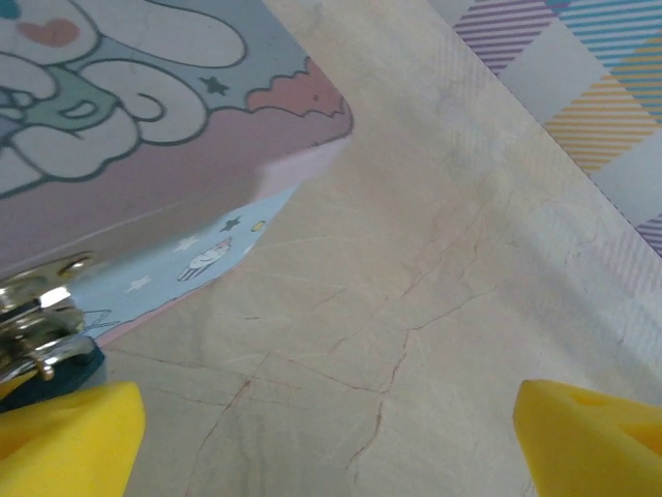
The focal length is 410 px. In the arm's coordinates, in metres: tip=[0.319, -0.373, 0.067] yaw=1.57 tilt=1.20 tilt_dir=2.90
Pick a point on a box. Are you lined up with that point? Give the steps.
Box: pixel (155, 155)
Spot straight below the gripper: (248, 446)
Offset right in the picture ≈ -0.051 m
Offset up in the picture ≈ 0.024 m
Picture right, in the arm's axes = (cos(yaw), sin(yaw)) = (cos(1.57), sin(1.57)) = (0.001, 1.000)
Picture up, in the arm's axes = (-sin(yaw), cos(yaw)) = (-1.000, 0.001)
Move = offset right * picture right + offset up * picture up = -0.051 * (0.001, 1.000) + 0.024 * (-1.000, 0.001) = (-0.024, -0.051) m
Goal = tip + move = (0.319, -0.373) + (-0.024, -0.051) = (0.295, -0.424) m
Distance to move = sqrt((-0.024)^2 + (-0.051)^2) = 0.056 m
Lined up (within 0.02 m)? 0.056 >= 0.02, so no
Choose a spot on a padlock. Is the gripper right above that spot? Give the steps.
Padlock: pixel (85, 356)
Spot straight below the gripper: (248, 446)
Offset right in the picture ≈ -0.051 m
Offset up in the picture ≈ 0.003 m
Picture right, in the arm's axes = (cos(yaw), sin(yaw)) = (cos(1.57), sin(1.57)) = (0.001, 1.000)
Picture up, in the arm's axes = (-sin(yaw), cos(yaw)) = (-1.000, 0.001)
Move = offset right * picture right + offset up * picture up = -0.051 * (0.001, 1.000) + 0.003 * (-1.000, 0.001) = (-0.003, -0.051) m
Goal = tip + move = (0.319, -0.373) + (-0.003, -0.051) = (0.316, -0.424) m
Distance to move = sqrt((-0.003)^2 + (-0.051)^2) = 0.051 m
Lined up (within 0.02 m)? 0.051 >= 0.02, so no
